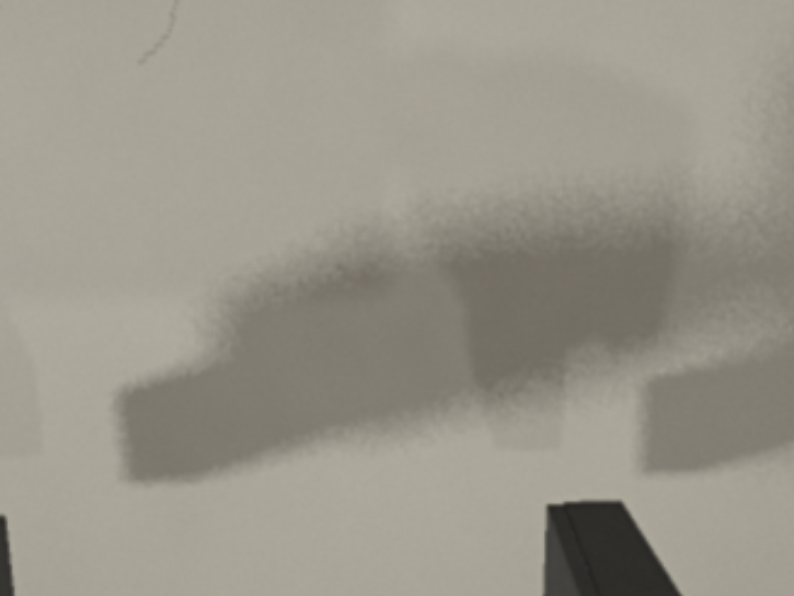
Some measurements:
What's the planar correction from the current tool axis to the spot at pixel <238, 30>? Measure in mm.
left 5; up 60
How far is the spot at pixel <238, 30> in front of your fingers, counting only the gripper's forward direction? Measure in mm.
18
